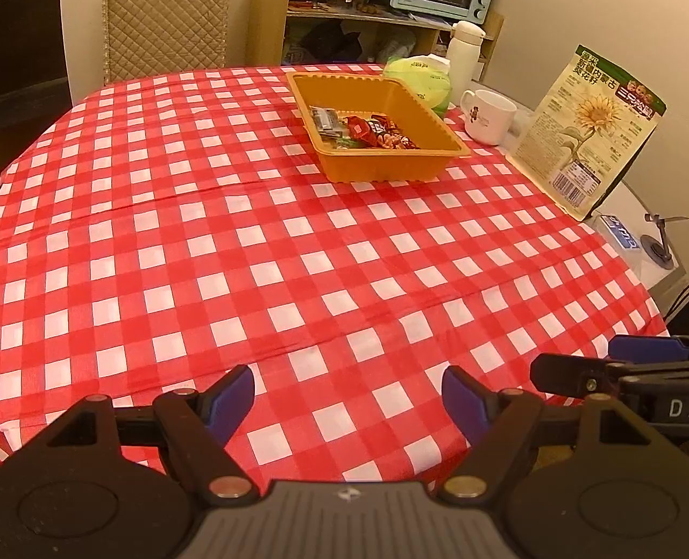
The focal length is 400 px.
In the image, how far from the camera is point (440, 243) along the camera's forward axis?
1.563 feet

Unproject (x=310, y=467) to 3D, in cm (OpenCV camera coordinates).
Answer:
(-2.6, 14.3, 28.0)

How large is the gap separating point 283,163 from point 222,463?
507 millimetres

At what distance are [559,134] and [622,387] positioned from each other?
1.953 feet

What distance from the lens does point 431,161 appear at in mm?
517

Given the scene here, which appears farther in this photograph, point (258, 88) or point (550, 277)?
point (258, 88)

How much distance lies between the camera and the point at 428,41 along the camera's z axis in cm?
129.3

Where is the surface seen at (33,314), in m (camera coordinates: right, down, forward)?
(-0.311, 0.036, 0.310)

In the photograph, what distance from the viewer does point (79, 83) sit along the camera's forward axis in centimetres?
115.7

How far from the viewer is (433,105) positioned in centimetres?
68.3

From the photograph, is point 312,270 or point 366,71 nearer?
point 312,270

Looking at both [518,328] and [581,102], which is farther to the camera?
[581,102]

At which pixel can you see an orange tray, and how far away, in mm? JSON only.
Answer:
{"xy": [445, 154], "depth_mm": 493}

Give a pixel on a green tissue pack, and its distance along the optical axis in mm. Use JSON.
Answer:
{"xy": [420, 80], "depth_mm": 665}

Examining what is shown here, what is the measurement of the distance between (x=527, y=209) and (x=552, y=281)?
0.498 feet

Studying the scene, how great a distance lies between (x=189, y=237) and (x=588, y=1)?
143.4 cm

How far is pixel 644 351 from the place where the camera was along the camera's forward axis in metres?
0.200

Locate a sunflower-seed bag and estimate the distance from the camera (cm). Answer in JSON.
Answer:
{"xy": [590, 134], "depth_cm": 53.5}

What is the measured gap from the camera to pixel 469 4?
1.268 meters

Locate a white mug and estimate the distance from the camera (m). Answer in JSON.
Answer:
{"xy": [488, 115], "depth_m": 0.638}

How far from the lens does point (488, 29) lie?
1358 millimetres
